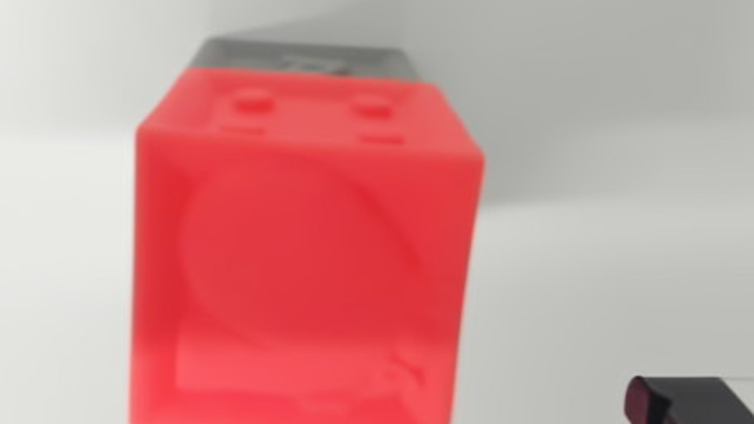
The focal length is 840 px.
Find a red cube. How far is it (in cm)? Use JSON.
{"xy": [310, 198], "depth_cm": 13.4}
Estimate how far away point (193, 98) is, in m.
0.159
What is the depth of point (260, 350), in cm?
14.2
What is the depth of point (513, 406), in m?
0.265
